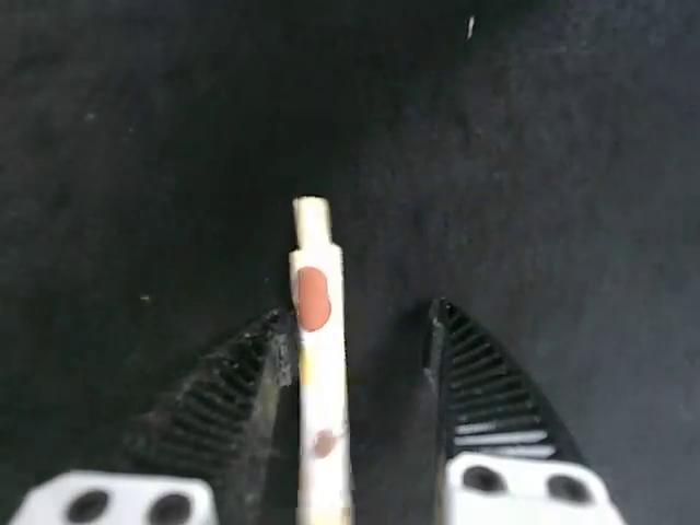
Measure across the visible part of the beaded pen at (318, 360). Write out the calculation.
Physical size ≈ 1.2 cm
Edges: (300, 361), (345, 360)
Size in pixels = √((345 - 300)² + (361 - 360)²) = 45 px
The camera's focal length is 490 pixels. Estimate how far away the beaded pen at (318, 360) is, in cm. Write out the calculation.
Distance from the camera = focal length · physical size / size in pixels = 490 · 1.2 / 45 = 13.1 cm
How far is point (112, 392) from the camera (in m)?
0.130
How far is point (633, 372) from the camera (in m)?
0.156
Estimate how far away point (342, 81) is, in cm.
12.5
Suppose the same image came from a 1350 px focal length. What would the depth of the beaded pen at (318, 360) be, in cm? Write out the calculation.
Distance from the camera = focal length · physical size / size in pixels = 1350 · 1.2 / 45 = 36.0 cm
